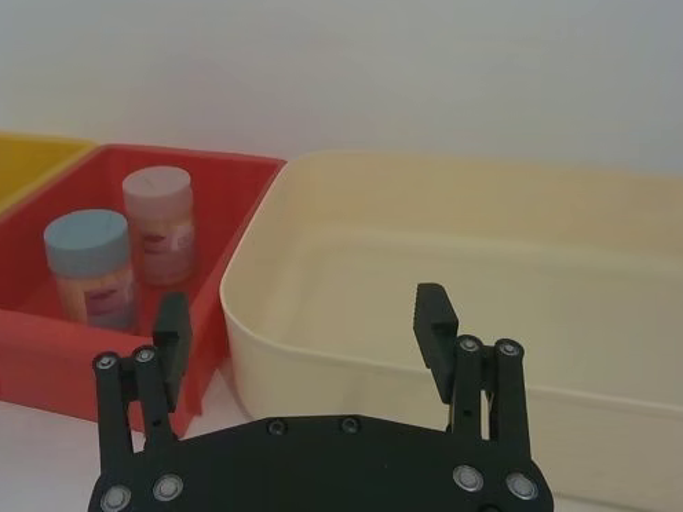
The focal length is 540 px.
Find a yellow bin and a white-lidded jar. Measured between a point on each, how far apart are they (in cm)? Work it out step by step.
Yellow bin: pixel (6, 164), depth ≈ 51.5 cm
White-lidded jar: pixel (159, 196), depth ≈ 37.3 cm
Offset across the image ≈ 18.1 cm
Depth offset = 51.5 − 37.3 = 14.2 cm
Distance = √(offset across the image² + depth offset²) = √(18.1² + 14.2²) = 23.0 cm
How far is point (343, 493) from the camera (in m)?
0.10
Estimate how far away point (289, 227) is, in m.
0.45
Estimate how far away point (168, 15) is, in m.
0.51
